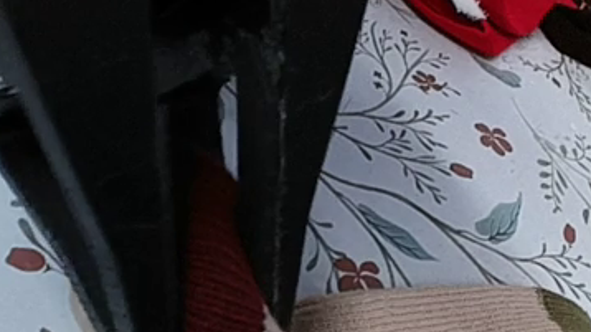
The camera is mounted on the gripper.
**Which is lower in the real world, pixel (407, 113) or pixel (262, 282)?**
pixel (407, 113)

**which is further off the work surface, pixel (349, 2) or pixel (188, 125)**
pixel (349, 2)

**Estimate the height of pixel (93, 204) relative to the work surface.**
6.8cm

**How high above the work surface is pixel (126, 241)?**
6.2cm

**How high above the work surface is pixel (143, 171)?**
7.0cm

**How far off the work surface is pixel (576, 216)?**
0.0cm

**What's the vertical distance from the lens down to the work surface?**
13.0cm

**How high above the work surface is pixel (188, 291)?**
4.8cm

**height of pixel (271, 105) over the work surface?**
6.9cm

